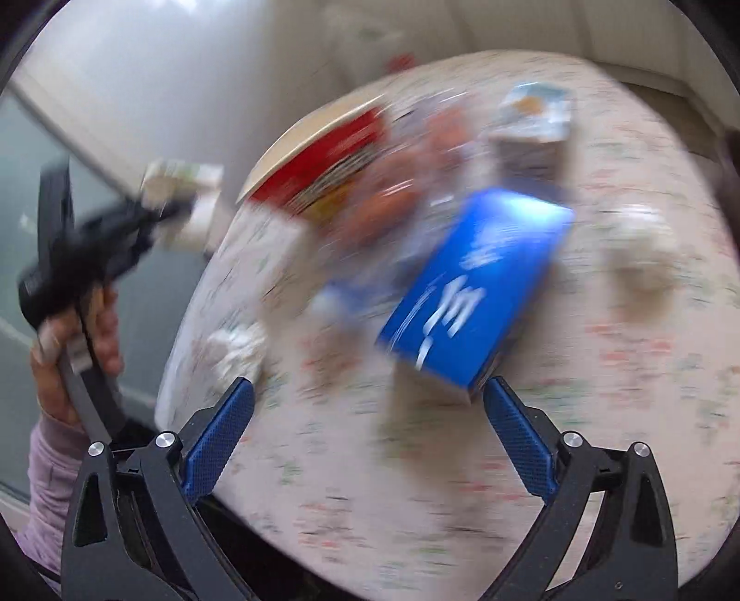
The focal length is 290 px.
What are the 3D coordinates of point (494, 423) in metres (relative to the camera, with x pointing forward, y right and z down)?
(0.093, 0.047, 0.045)

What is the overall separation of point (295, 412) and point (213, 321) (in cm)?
20.1

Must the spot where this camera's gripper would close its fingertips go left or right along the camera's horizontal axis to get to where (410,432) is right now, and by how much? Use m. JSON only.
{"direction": "right", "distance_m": 0.023}

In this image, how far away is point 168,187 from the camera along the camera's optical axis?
20.5 cm

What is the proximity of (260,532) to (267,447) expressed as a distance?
3.21 inches

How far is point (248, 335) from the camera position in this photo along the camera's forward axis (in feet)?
0.78

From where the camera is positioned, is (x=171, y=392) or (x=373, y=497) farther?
(x=171, y=392)

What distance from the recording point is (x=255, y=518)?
0.18 m

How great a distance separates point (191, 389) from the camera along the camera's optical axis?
0.30 meters

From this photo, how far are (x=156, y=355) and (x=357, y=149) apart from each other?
430mm

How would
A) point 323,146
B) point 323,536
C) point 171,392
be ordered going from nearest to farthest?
1. point 323,536
2. point 323,146
3. point 171,392

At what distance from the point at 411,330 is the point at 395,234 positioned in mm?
118

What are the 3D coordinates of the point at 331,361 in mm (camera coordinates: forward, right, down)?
(211, -29, 44)

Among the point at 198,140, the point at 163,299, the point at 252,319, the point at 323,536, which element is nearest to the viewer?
the point at 323,536

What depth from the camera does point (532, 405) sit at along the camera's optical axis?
0.428ft

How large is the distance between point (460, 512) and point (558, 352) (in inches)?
4.15

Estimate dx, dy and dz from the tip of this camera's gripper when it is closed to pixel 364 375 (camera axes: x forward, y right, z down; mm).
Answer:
(64, -6, 13)

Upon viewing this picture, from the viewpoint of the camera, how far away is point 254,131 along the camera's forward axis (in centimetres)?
55.2

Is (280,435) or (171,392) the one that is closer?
(280,435)

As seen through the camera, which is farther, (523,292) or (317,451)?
(317,451)

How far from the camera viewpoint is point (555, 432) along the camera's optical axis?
0.221 ft

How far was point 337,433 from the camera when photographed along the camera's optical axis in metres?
0.18

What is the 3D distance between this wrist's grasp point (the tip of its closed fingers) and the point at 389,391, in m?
0.05

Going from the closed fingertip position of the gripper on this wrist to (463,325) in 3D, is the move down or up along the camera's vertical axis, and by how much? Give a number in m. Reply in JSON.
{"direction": "up", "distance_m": 0.026}

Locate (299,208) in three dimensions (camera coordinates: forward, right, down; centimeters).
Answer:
(23.9, -6.3, -8.4)

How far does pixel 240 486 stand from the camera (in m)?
0.20

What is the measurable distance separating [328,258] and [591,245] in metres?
0.22
